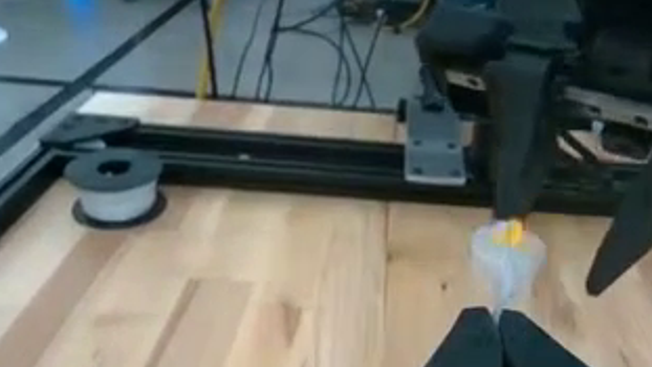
Depth ordering question: the surface at x=588, y=168 in front of the surface at x=53, y=53 relative to the camera? Reply YES or NO.
Answer: YES
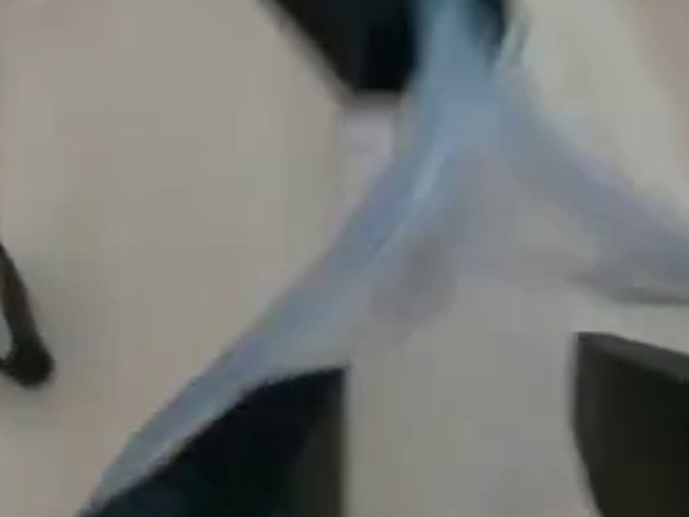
Depth ordering question: the surface at x=444, y=485 in front of the surface at x=261, y=454 relative to the camera? Reply YES or NO.
Answer: NO
